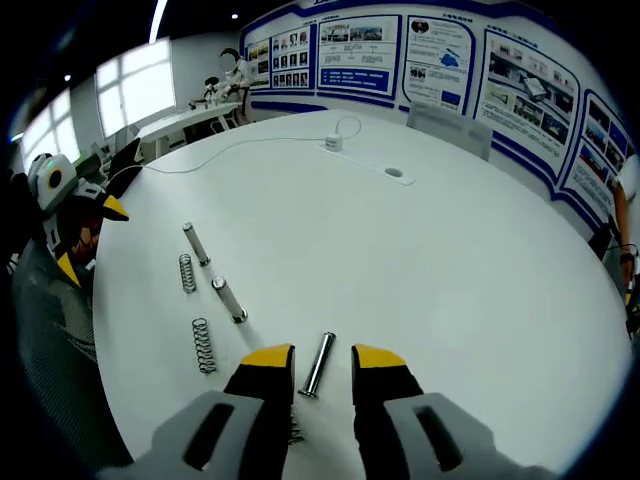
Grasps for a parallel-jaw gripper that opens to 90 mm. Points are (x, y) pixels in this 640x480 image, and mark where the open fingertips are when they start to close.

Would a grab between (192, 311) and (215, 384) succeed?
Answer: Yes

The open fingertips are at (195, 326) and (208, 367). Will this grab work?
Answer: No

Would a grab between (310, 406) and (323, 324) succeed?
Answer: Yes

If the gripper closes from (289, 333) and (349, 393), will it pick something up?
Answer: No

